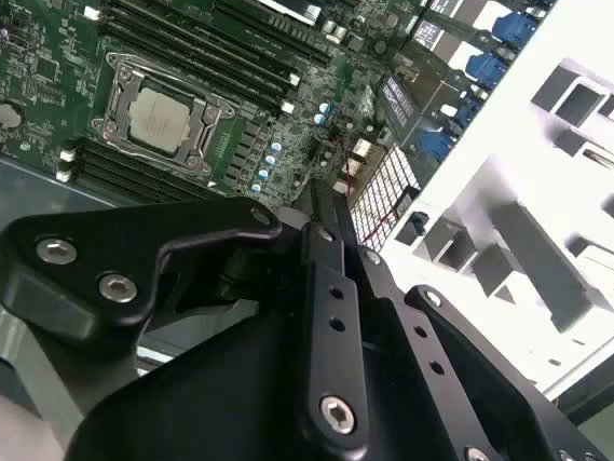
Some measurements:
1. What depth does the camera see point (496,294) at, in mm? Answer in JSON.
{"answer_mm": 406}
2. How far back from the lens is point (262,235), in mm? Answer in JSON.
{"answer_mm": 110}
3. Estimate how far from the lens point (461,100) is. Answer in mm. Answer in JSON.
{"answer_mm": 219}
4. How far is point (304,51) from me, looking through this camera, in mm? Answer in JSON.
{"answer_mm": 309}
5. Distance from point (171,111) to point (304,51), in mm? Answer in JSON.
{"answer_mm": 112}
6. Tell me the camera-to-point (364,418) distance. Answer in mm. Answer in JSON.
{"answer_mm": 67}
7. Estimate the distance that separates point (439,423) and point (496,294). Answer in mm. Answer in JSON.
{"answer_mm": 370}
